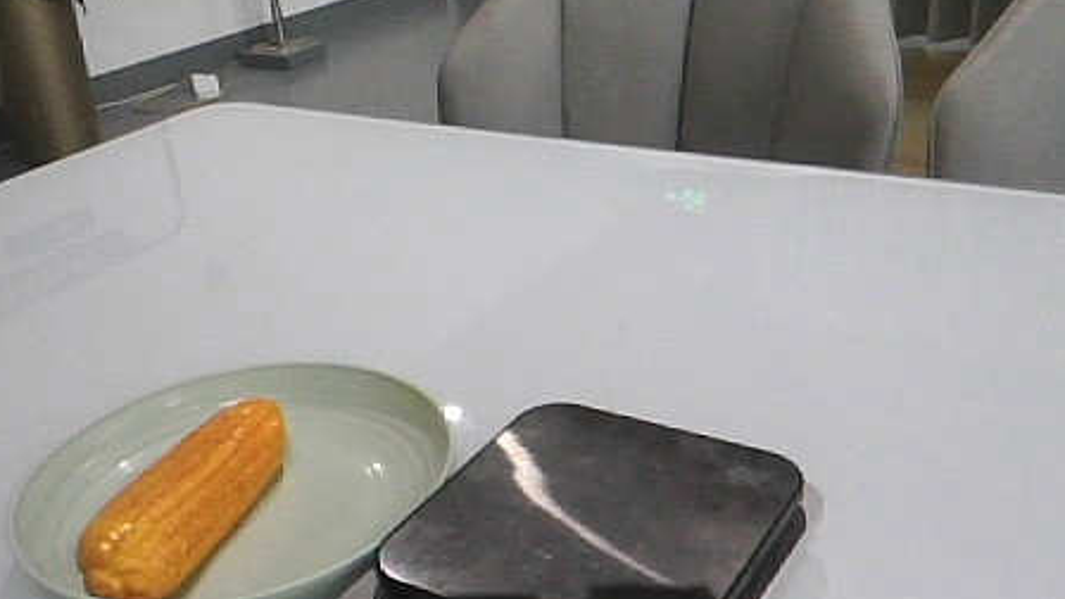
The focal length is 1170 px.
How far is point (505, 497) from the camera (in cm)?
48.3
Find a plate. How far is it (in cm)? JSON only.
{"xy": [369, 445], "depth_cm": 58.3}
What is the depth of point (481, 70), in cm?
125.1
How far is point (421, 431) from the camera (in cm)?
57.4
